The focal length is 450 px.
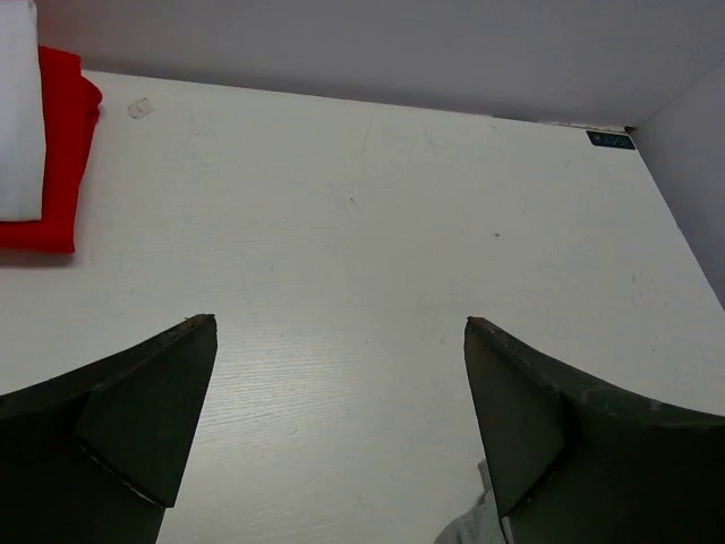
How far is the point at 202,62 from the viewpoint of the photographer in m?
0.534

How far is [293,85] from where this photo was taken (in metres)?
0.592

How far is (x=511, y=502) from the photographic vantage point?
10.4 cm

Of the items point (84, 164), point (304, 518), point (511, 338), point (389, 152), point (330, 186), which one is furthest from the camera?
point (389, 152)

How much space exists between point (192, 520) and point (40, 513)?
13.17 inches

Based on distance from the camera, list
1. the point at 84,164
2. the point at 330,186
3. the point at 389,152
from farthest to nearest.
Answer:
the point at 389,152 > the point at 330,186 > the point at 84,164

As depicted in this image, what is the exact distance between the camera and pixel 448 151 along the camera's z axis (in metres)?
0.642

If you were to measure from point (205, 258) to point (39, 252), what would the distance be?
0.481 ft

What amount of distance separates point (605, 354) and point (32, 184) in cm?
65.2

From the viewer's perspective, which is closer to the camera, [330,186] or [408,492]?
[408,492]

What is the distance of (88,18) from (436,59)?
0.418 metres

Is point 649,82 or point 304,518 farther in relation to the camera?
point 649,82

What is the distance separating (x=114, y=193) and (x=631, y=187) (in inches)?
30.82

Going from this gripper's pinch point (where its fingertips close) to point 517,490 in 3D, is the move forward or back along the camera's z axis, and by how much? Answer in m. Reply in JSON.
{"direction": "back", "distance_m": 0.049}

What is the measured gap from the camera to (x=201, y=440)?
38.2 centimetres

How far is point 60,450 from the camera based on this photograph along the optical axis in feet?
0.240

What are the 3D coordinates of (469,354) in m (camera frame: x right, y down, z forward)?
(0.037, 0.025, 0.143)

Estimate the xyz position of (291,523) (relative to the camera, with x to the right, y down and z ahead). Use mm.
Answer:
(-53, 211, 377)

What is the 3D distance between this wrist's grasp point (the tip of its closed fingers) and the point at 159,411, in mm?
61

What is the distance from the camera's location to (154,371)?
106mm

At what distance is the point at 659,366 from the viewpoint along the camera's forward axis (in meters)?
0.594

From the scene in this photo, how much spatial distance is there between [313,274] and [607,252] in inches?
18.13

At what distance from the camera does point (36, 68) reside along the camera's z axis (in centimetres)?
37.4

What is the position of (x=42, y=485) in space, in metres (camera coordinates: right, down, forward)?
(-0.049, 0.033, 0.069)

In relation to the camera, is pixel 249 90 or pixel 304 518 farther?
pixel 249 90

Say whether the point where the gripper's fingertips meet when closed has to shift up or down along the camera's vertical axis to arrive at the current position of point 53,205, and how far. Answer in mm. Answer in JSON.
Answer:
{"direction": "up", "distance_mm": 78}

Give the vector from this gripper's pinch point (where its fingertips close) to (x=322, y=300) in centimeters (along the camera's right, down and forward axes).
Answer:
(-2.8, 0.9, 32.7)
